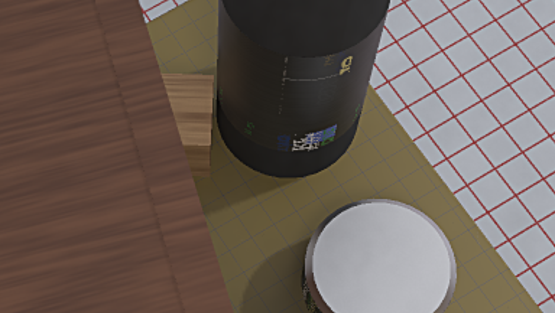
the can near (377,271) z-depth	73.4 cm
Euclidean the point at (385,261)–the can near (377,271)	0.7 cm
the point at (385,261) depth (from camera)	73.7 cm
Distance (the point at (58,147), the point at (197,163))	32.6 cm
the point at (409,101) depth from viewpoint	178.5 cm
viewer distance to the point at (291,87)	68.1 cm
